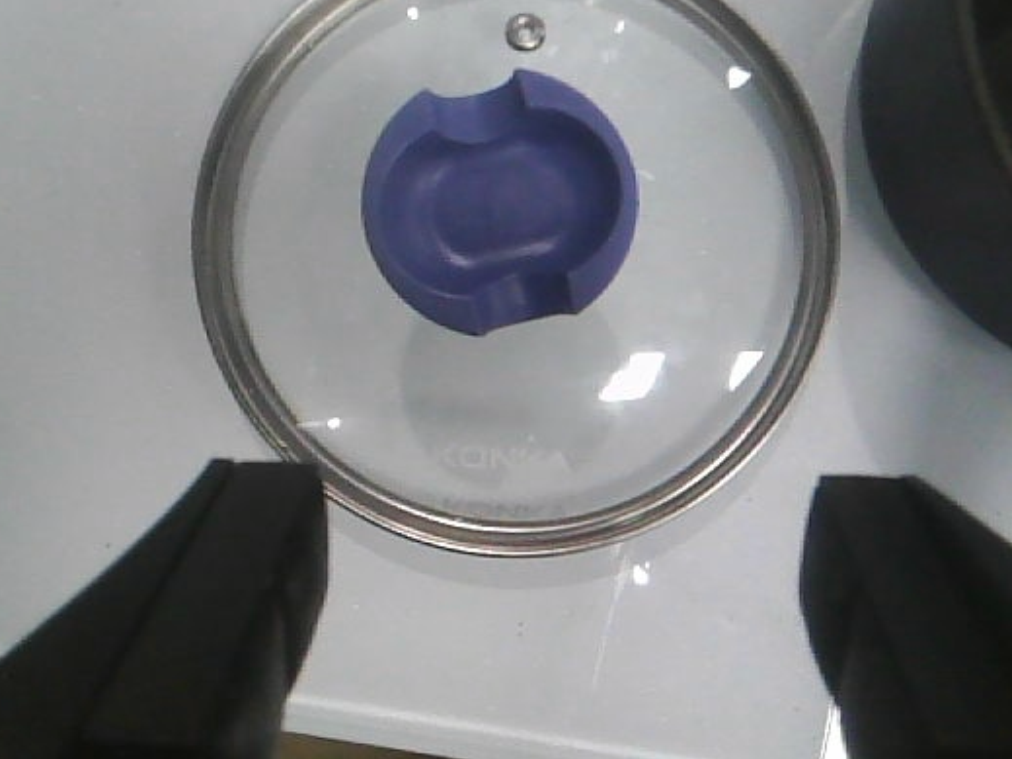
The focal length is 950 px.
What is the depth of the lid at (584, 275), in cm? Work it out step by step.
Actual size ≈ 17.4 cm
Edges: (229, 98), (799, 383)
Size in the image = sqrt((799 - 229)^2 + (383 - 98)^2) = 637 px
Depth = focal length * actual size / size in the image = 950 * 17.4 / 637 = 25.9 cm
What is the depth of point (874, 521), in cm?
9.8
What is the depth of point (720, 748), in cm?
25.5
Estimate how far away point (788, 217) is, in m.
0.266
